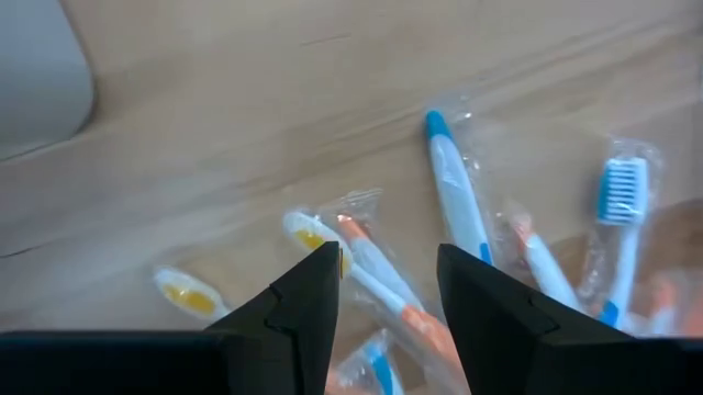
Please check if the fingers are aligned to the toothbrush at (457, 198) within 1.9 cm. Answer: No.
how much further does the gripper need to advance to be level with the toothbrush at (457, 198)
Report lengths in centimetres. Answer: Roughly 4.9 cm.
